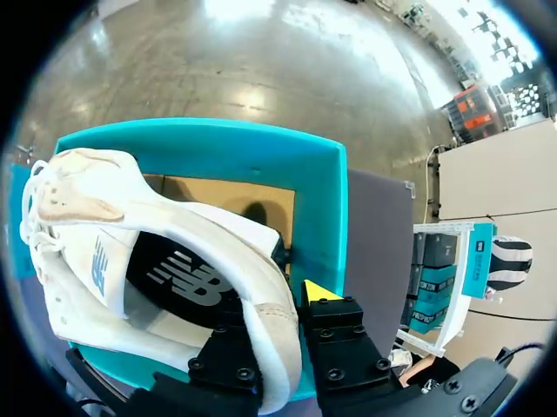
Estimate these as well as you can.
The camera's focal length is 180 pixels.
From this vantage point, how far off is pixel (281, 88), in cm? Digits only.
119.2
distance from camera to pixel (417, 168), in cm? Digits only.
160.3
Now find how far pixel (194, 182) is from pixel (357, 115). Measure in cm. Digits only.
160.6
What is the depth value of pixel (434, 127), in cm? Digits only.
192.3
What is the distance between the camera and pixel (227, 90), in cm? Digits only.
105.1
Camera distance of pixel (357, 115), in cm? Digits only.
140.1
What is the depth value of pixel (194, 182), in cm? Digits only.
24.4
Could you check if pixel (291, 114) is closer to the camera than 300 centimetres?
yes
